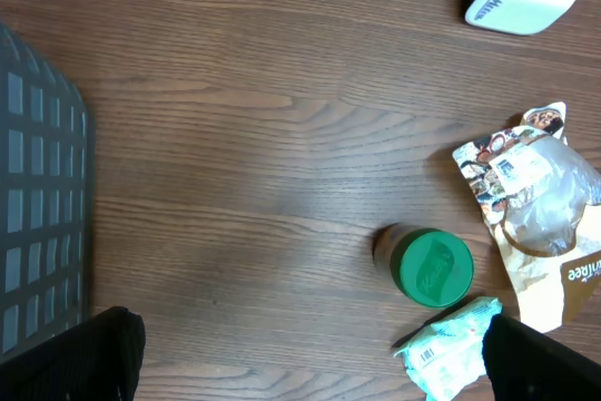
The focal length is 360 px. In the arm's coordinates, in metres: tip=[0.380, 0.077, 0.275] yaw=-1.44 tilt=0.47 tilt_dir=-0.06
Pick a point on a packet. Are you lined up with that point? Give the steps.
Packet: pixel (552, 215)
Going straight down, the gripper lands at: (284, 234)
Gap right in the picture ≈ 0.266 m
Gap up in the picture ≈ 0.023 m
Picture right, in the arm's axes = (cos(yaw), sin(yaw)) = (cos(-1.44), sin(-1.44)) = (0.130, -0.991)
Picture up, in the arm's axes = (-sin(yaw), cos(yaw)) = (0.991, 0.130)
Move = gap right · picture right + gap up · picture up = 0.266 · (0.130, -0.991) + 0.023 · (0.991, 0.130) = (0.057, -0.261) m
Goal = tip + move = (0.380, 0.077) + (0.057, -0.261) = (0.437, -0.184) m
Distance to move = √(0.057² + (-0.261)²) = 0.267 m
Lined up (within 0.02 m)? 0.267 ≥ 0.02, so no
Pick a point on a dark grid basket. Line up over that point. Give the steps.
Dark grid basket: pixel (23, 133)
Going straight down, the gripper lands at: (284, 234)
Gap right in the picture ≈ -0.165 m
Gap up in the picture ≈ 0.075 m
Picture right, in the arm's axes = (cos(yaw), sin(yaw)) = (cos(-1.44), sin(-1.44)) = (0.130, -0.991)
Picture up, in the arm's axes = (-sin(yaw), cos(yaw)) = (0.991, 0.130)
Move = gap right · picture right + gap up · picture up = -0.165 · (0.130, -0.991) + 0.075 · (0.991, 0.130) = (0.053, 0.173) m
Goal = tip + move = (0.380, 0.077) + (0.053, 0.173) = (0.433, 0.250) m
Distance to move = √(0.053² + 0.173²) = 0.181 m
Already lined up (within 0.02 m)? 0.181 ≥ 0.02, so no
